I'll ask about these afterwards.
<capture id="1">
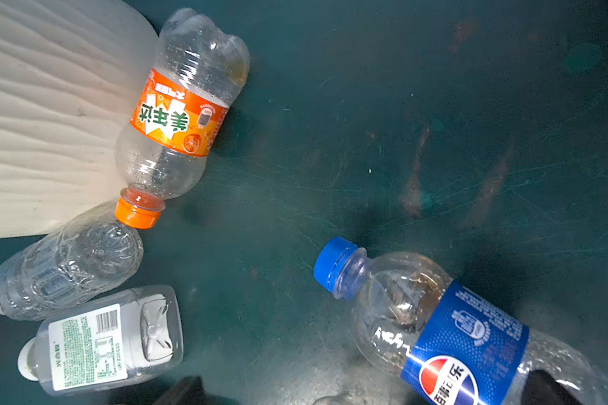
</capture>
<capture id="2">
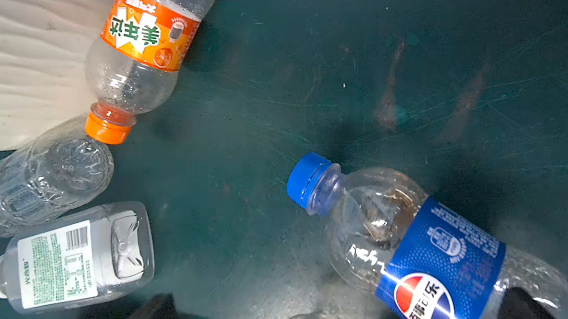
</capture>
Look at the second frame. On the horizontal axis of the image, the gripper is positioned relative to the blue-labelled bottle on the left.
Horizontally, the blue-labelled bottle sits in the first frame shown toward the right.
